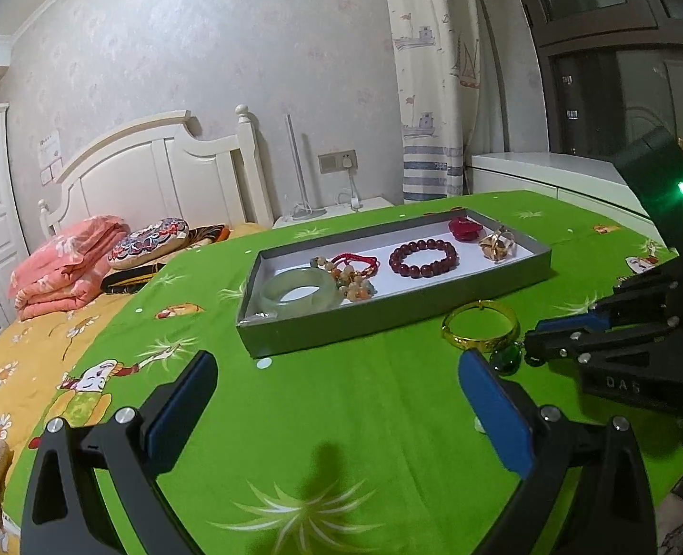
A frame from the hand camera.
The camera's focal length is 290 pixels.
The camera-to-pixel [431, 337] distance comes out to 208 millimetres.
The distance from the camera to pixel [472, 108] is 724 millimetres.
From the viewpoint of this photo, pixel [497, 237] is 288 millimetres away.
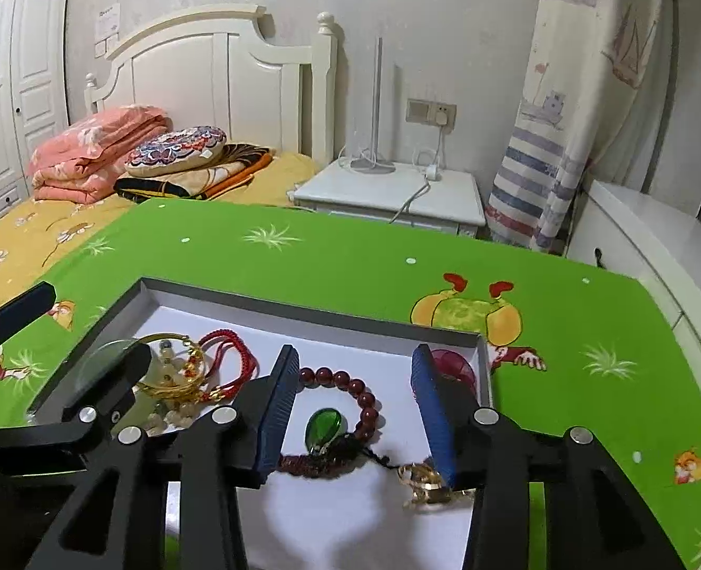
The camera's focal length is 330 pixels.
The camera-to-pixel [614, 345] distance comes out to 231 millimetres.
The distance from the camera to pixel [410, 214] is 790 millimetres.
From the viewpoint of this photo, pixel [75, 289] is 274 millimetres away.
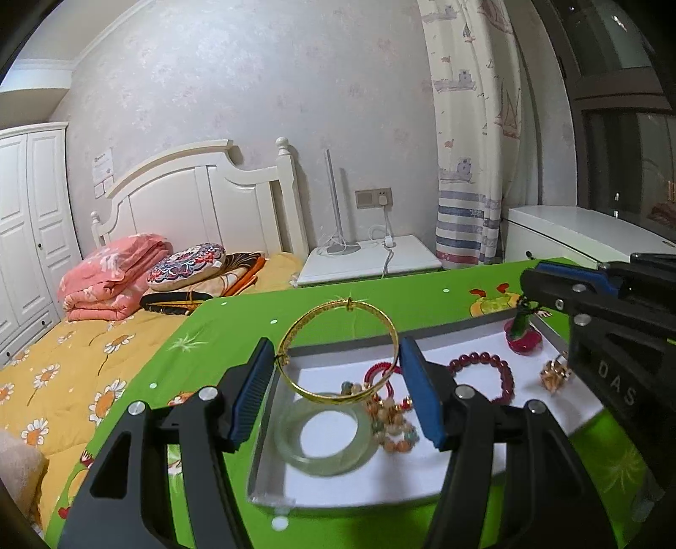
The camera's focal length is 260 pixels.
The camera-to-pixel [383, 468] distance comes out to 150 millimetres.
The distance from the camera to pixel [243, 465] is 162 millimetres.
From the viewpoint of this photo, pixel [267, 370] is 100 millimetres away.
